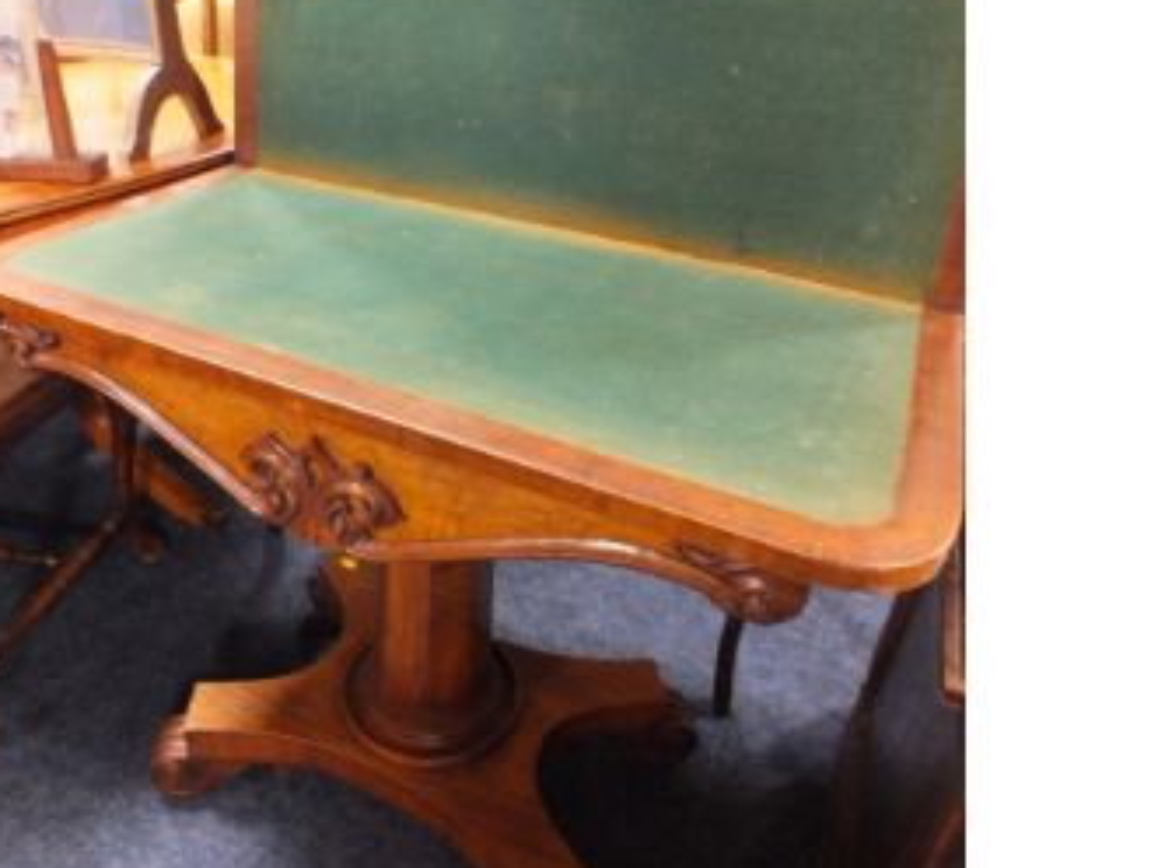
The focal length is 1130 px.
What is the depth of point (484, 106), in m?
1.405
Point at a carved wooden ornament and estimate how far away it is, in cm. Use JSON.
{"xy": [316, 491], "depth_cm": 106.3}
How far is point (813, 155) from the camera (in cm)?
124.2
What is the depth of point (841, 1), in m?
1.193
